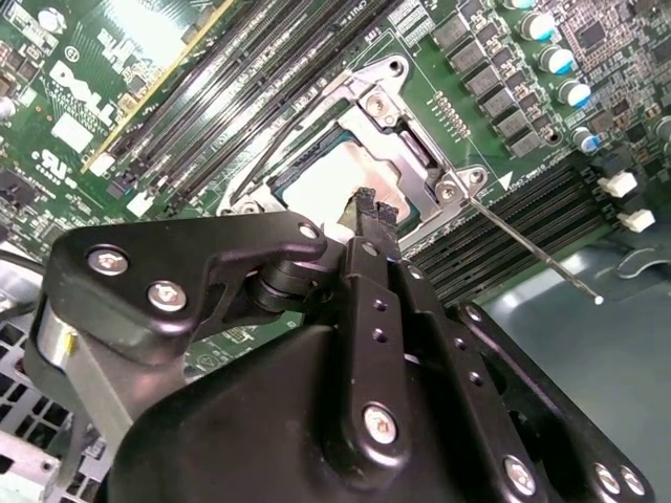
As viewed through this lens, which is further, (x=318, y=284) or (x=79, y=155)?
(x=79, y=155)

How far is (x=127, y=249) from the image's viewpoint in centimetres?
7.5

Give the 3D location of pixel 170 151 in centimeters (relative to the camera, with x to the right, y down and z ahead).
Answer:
(-6.6, -4.0, 16.9)

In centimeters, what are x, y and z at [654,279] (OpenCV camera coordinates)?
(12.7, 1.2, 16.3)

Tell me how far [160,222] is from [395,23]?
108 mm

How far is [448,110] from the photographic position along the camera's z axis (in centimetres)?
15.9

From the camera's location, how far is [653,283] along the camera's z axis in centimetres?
16.2

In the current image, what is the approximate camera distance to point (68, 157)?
17.5 centimetres

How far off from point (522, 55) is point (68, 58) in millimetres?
166

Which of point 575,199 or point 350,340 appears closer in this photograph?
point 350,340

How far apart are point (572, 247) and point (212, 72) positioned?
171 mm

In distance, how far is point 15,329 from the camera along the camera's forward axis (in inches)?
9.46

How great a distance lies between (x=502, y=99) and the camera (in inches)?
5.85

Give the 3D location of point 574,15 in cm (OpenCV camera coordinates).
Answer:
(8.2, -8.0, 14.0)

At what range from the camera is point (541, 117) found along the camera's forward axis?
0.158 m

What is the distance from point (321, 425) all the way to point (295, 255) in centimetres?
4.7

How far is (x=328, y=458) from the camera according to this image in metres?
0.061

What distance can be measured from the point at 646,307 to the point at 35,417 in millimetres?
301

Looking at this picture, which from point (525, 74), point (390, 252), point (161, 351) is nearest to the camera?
point (161, 351)

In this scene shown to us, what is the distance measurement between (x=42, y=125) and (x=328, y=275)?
142mm

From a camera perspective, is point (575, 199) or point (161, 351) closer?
point (161, 351)

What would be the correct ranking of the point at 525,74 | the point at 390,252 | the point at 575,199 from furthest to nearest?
1. the point at 575,199
2. the point at 525,74
3. the point at 390,252

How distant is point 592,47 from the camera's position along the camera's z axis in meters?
0.145
